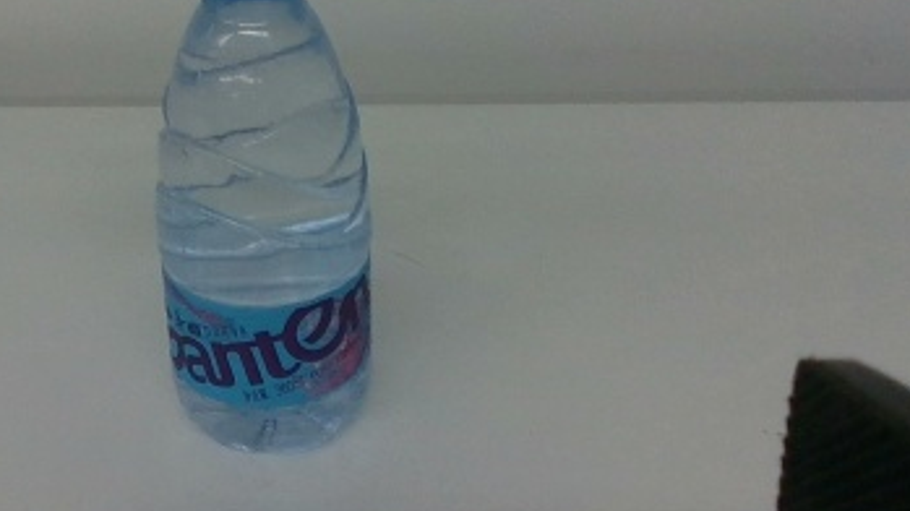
the bottle lateral side relative to the gripper: left
the bottle approach depth from fingertips: 19.4 centimeters
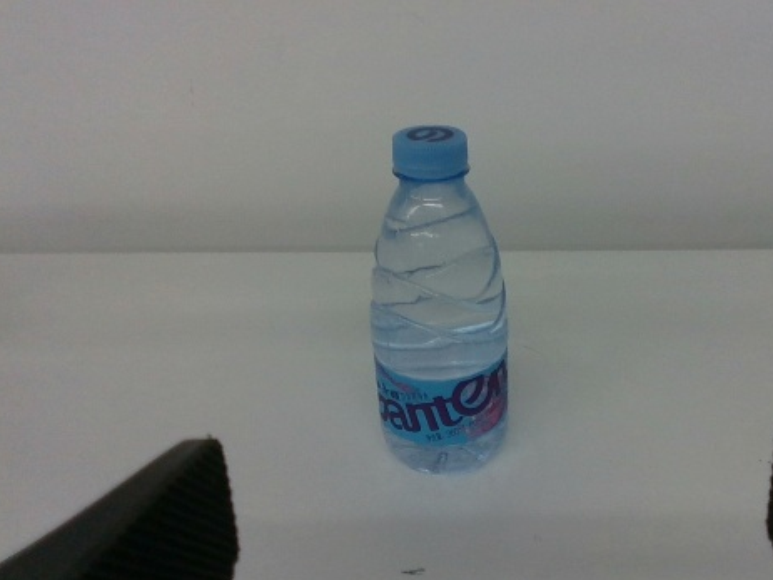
the bottle lateral side relative to the gripper: left
the bottle approach depth from fingertips: 19.4 centimeters
